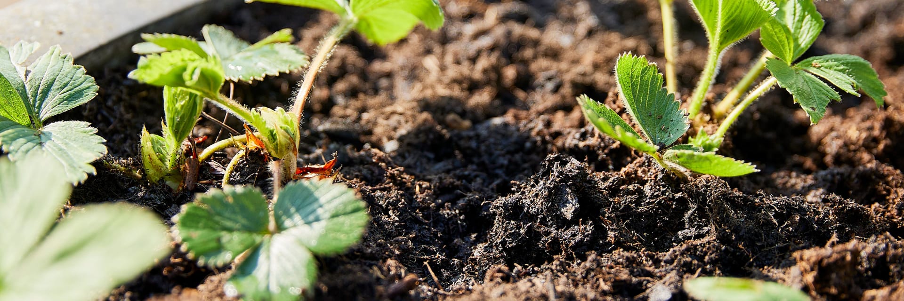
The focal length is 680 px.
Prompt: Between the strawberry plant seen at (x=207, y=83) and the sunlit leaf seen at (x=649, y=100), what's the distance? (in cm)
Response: The distance is about 16.0 cm.

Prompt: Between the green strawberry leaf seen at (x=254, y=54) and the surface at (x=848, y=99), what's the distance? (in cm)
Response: The distance is about 32.7 cm.

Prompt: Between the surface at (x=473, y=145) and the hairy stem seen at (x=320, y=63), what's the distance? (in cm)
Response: The distance is about 8.4 cm.

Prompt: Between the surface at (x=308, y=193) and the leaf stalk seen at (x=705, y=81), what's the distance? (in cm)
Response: The distance is about 16.6 cm.

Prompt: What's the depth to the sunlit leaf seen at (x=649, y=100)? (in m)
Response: I'd say 0.258 m.

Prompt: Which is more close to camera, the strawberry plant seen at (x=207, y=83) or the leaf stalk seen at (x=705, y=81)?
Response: The strawberry plant sits closer.

